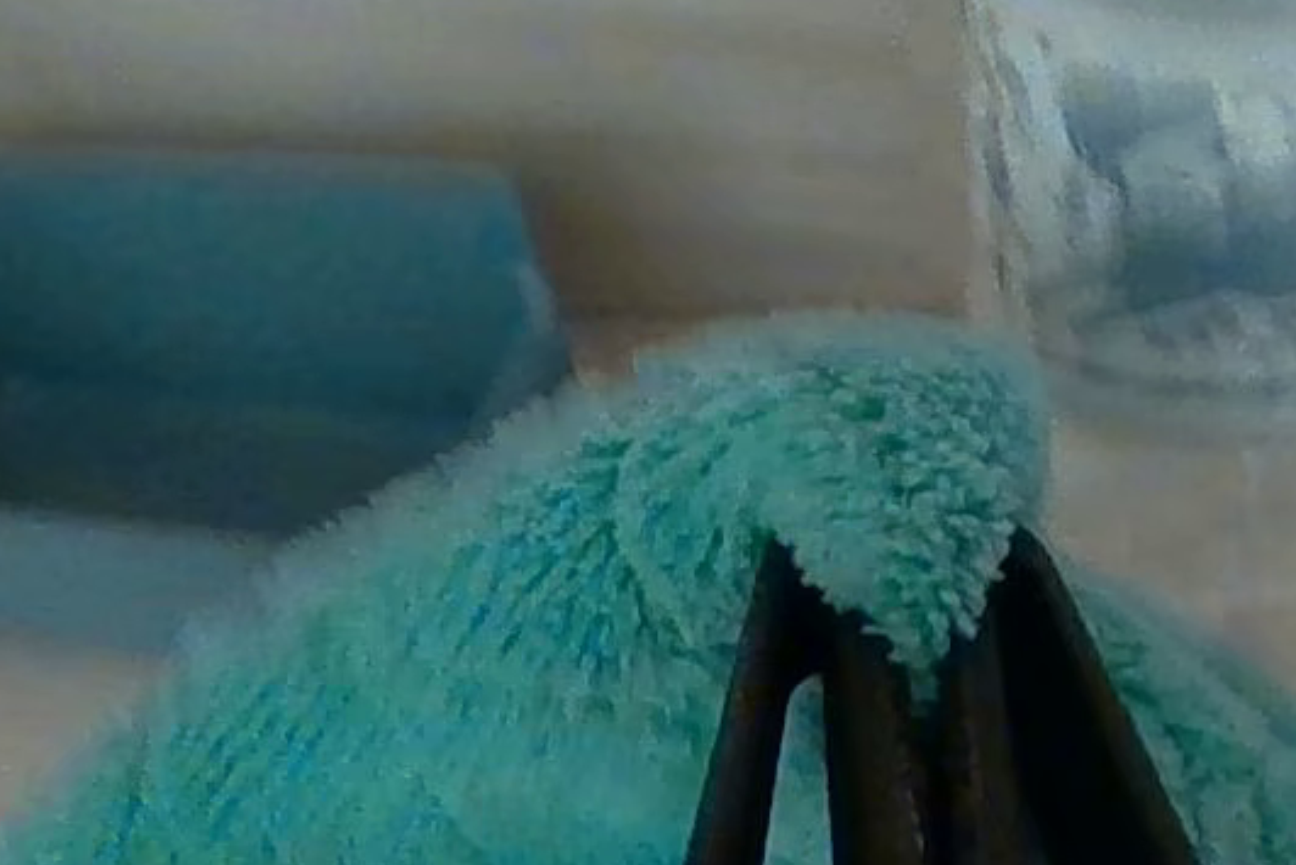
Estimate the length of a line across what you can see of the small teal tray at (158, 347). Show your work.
True size ≈ 7.0 cm
Opposite edges: (151, 649), (163, 152)
Apparent size = √((163 - 151)² + (649 - 152)²) = 497 px
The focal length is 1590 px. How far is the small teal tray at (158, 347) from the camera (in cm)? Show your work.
Depth = focal length · true size / apparent size = 1590 · 7.0 / 497 = 22.4 cm
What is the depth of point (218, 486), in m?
0.244
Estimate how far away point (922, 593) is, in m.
0.114
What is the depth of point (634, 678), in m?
0.138
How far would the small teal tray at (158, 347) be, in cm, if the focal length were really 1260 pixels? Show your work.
Depth = focal length · true size / apparent size = 1260 · 7.0 / 497 = 17.7 cm
